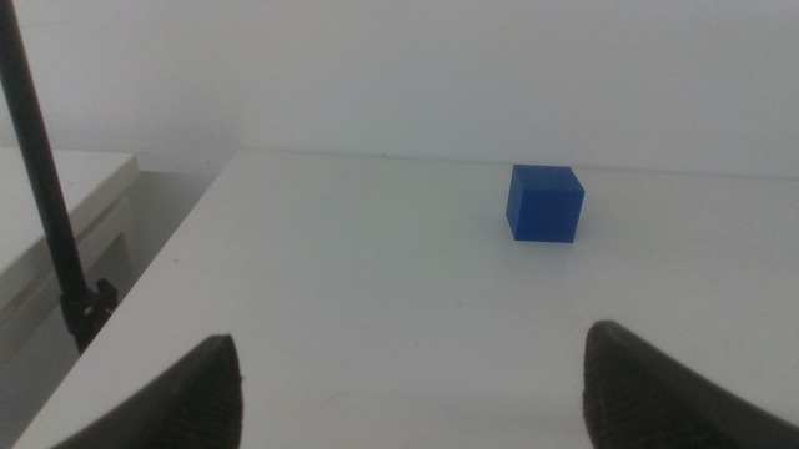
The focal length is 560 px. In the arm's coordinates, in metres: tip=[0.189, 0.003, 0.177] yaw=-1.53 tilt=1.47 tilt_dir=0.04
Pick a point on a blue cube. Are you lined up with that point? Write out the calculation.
Blue cube: pixel (546, 202)
Where the gripper would land, going straight down: below the picture
Offset right in the picture ≈ 0.123 m
Offset up in the picture ≈ 0.329 m
Picture right, in the arm's axes = (cos(yaw), sin(yaw)) = (cos(-1.53), sin(-1.53)) = (0.041, -0.999)
Picture up, in the arm's axes = (-sin(yaw), cos(yaw)) = (0.999, 0.041)
Move = offset right × picture right + offset up × picture up = 0.123 × (0.041, -0.999) + 0.329 × (0.999, 0.041) = (0.334, -0.109) m
New position = tip + move = (0.189, 0.003) + (0.334, -0.109) = (0.523, -0.106) m
Length of the move = √(0.334² + (-0.109)²) = 0.351 m
Lined up (within 0.02 m)? 0.351 ≥ 0.02, so no
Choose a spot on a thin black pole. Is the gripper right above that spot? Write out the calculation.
Thin black pole: pixel (44, 187)
Where the gripper would land, going straight down: below the picture
Offset right in the picture ≈ -0.268 m
Offset up in the picture ≈ 0.306 m
Picture right, in the arm's axes = (cos(yaw), sin(yaw)) = (cos(-1.53), sin(-1.53)) = (0.041, -0.999)
Picture up, in the arm's axes = (-sin(yaw), cos(yaw)) = (0.999, 0.041)
Move = offset right × picture right + offset up × picture up = -0.268 × (0.041, -0.999) + 0.306 × (0.999, 0.041) = (0.295, 0.280) m
New position = tip + move = (0.189, 0.003) + (0.295, 0.280) = (0.484, 0.283) m
Length of the move = √(0.295² + 0.280²) = 0.407 m
Lined up (within 0.02 m)? 0.407 ≥ 0.02, so no
